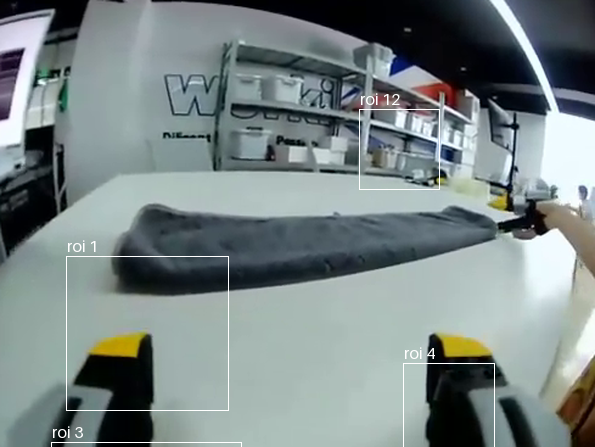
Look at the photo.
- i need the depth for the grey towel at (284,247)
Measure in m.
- Around 0.29 metres.
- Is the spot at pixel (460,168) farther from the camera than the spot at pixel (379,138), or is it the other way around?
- The spot at pixel (460,168).
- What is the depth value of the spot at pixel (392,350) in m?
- Around 0.18 metres.
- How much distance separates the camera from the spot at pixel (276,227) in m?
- Around 0.34 metres.
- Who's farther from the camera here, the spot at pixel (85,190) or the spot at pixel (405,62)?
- The spot at pixel (405,62).
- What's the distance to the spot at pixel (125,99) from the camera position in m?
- Around 2.11 metres.
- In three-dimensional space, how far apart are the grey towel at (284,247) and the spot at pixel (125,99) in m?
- Around 2.98 metres.
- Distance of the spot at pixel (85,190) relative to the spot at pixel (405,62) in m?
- Around 5.28 metres.
